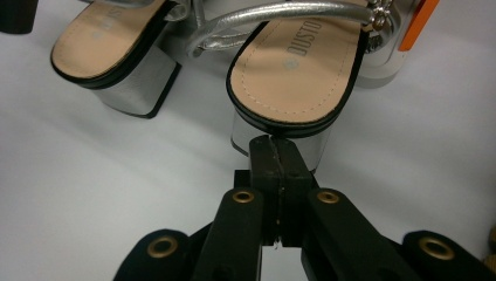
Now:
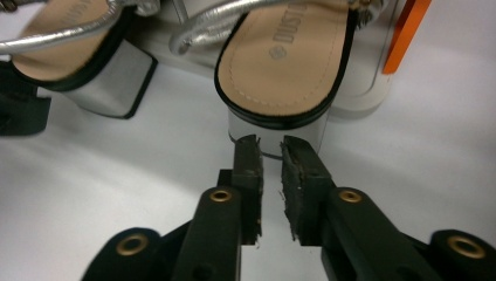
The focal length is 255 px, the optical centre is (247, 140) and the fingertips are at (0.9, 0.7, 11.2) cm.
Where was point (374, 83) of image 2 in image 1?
[391, 57]
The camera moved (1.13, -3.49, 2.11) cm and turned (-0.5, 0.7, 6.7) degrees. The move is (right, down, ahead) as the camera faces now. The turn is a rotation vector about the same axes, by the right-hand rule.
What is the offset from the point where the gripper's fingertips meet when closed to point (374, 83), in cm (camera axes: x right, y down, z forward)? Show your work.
Match in image 1: (391, 57)
Lens distortion: small
With the camera's turn undone = (391, 57) rotated by (0.5, -0.7, -6.7) degrees = (377, 39)
Parallax in y = 39 - 83 = -44 px
Pixels from centre = 39 - 140 = -101 px
Depth = (focal length * move down - pixels from centre * move ahead) / parallax = (255 * (-3.49) - (-101) * 2.11) / (-44) = (-889.95 - (-213.11)) / (-44) = -676.84 / (-44) = 15.4 cm
Right of the camera = (x - centre x) * depth / focal length = (374 - 247) * 15.4 / 255 = 7.7 cm
Down from the camera = (y - centre y) * depth / focal length = (83 - 140) * 15.4 / 255 = -3.4 cm
From the fingertips = (right, down, depth) - fingertips = (7.7, -3.4, 15.4) - (0.9, 0.7, 11.2) = (6.8, -4.1, 4.2) cm
Is that point where the fingertips would close? no
